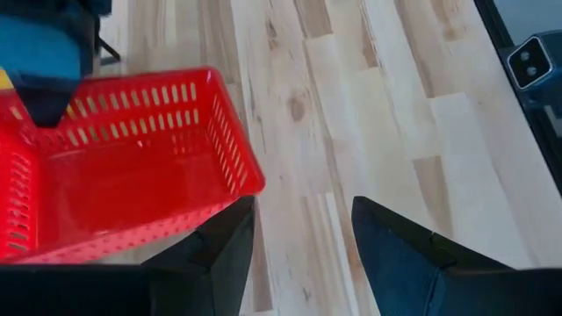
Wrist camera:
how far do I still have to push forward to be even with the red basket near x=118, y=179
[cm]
18.7 cm

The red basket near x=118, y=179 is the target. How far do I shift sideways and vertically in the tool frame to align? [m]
Left 0.192 m / down 0.070 m

